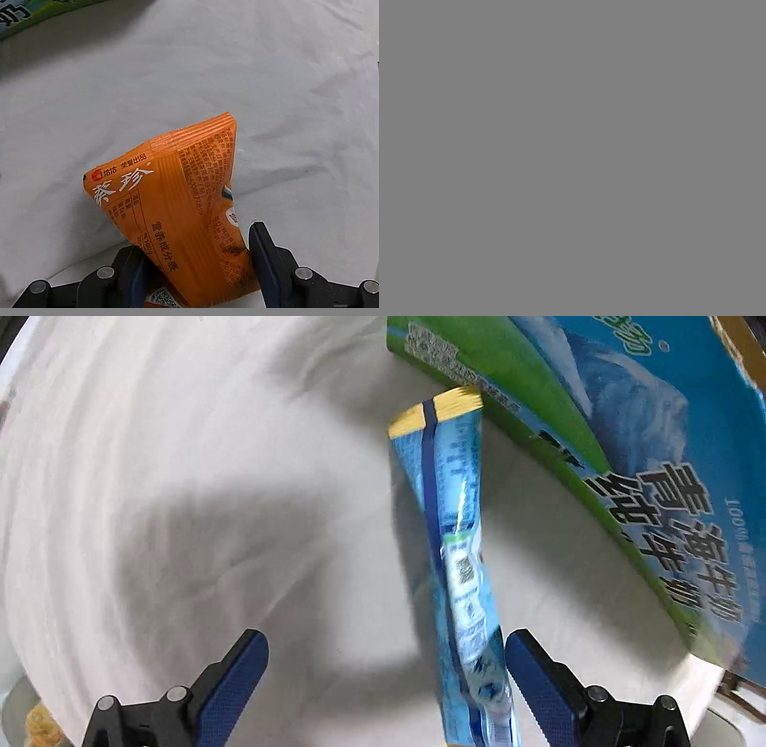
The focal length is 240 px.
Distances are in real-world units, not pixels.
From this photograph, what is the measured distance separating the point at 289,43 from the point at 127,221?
0.17 m

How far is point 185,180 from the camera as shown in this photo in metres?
0.08

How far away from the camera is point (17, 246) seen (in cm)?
16.9

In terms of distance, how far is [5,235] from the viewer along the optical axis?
0.556 ft

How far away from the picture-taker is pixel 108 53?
0.531 ft

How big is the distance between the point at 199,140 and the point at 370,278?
227 millimetres

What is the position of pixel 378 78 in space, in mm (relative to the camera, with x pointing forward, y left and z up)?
(154, -166, 70)

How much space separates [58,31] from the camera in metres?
0.16

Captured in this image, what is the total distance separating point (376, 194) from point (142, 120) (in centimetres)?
20.2

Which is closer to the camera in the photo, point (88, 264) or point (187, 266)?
point (187, 266)

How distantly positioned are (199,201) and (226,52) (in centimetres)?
11.8

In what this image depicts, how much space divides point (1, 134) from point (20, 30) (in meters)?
0.10

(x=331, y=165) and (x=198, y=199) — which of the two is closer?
(x=198, y=199)

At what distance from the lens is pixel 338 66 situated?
154mm

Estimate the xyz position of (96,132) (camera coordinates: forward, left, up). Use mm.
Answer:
(164, 68, 16)

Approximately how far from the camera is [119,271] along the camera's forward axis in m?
0.08

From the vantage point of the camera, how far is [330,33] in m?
0.15

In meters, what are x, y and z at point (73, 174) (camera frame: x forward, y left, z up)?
(0.166, 0.089, -0.014)

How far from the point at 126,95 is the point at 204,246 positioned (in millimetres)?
121

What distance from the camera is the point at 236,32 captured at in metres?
0.16
